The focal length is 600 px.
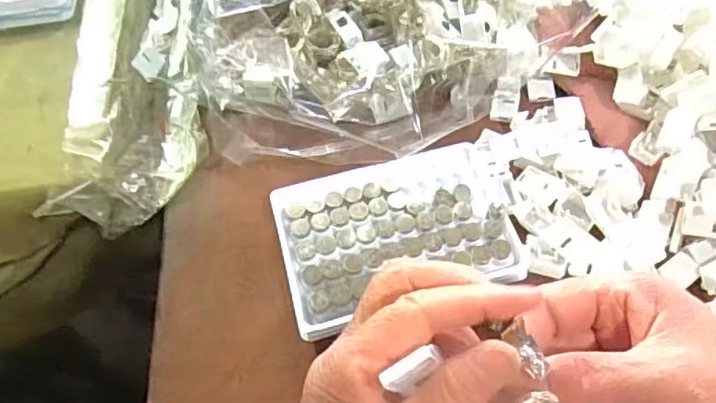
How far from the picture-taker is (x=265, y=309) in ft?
1.171

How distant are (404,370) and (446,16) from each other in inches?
11.79

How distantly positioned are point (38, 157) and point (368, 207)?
20.5 centimetres

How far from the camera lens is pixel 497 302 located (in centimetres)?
20.4

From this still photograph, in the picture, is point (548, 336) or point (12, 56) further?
point (12, 56)

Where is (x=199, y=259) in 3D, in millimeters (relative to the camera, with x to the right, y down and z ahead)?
(-95, 35, 382)

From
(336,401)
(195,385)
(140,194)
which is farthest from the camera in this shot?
(140,194)

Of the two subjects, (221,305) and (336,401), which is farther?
(221,305)

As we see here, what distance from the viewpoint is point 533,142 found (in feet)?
1.268

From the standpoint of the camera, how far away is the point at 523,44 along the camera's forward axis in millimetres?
430

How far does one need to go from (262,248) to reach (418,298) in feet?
0.620

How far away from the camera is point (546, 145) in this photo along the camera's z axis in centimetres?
38.3

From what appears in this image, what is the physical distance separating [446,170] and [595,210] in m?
0.094

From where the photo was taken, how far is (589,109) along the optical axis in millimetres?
394

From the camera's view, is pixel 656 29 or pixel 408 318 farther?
pixel 656 29

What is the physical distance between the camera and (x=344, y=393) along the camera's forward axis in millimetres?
205

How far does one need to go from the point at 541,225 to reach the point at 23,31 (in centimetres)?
40.0

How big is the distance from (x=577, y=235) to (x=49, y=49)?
0.389 metres

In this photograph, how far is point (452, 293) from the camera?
0.682 ft

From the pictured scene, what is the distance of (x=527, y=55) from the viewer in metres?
0.430

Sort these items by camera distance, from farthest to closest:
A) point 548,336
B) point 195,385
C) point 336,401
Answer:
point 195,385 > point 548,336 > point 336,401

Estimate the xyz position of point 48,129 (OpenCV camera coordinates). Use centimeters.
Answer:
(-19.5, -4.6, 40.4)

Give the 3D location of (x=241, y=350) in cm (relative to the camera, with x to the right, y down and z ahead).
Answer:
(-6.3, 8.2, 34.3)
